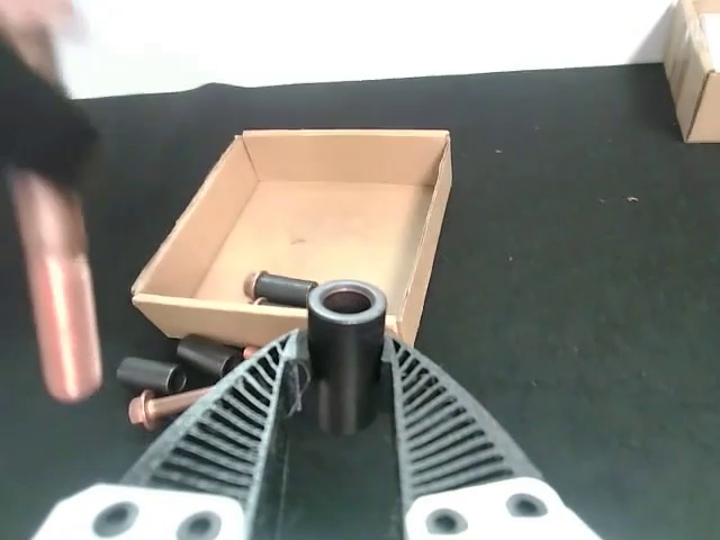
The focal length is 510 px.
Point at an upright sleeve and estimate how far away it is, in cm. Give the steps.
Location: (347, 372)
Edge pixels: (346, 280), (346, 434)
Apparent size = 434 − 280 = 154 px
Actual size ≈ 4.2 cm
Distance from the camera = focal length × actual size / apparent size = 510 × 4.2 / 154 = 13.9 cm
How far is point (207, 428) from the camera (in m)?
0.095
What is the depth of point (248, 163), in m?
0.387
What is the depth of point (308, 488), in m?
0.241
